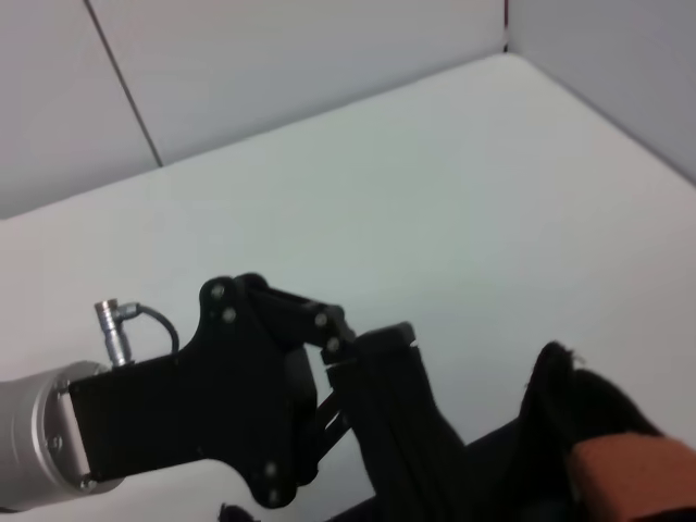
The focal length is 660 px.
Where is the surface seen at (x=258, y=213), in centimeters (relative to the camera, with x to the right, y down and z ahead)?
(-8.8, -4.5, 59.6)

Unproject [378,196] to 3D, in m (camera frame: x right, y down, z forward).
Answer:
(0.021, -0.060, 0.589)

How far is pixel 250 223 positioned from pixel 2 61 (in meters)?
0.252

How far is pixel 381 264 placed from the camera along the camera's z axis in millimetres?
527

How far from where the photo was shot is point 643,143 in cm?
60.3

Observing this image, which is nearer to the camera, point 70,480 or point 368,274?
point 70,480

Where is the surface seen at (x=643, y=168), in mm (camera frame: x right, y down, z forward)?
(244, -80, 563)

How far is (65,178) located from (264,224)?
0.745 feet

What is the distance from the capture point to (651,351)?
43.4 cm

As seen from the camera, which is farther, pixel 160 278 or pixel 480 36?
pixel 480 36

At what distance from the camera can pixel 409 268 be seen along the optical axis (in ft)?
1.704

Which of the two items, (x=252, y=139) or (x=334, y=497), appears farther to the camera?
(x=252, y=139)

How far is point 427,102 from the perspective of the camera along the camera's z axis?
0.684 metres

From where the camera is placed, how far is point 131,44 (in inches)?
23.55

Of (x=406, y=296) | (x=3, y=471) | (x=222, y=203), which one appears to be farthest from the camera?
(x=222, y=203)

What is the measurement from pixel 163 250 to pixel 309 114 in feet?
0.753

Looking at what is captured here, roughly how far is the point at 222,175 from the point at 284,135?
3.19 inches

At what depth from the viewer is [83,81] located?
1.985 ft

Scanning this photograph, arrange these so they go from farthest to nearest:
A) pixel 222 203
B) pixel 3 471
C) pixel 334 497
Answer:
pixel 222 203 → pixel 334 497 → pixel 3 471

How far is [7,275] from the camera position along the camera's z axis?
585 mm

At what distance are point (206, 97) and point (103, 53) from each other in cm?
10.0

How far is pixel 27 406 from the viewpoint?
9.20 inches
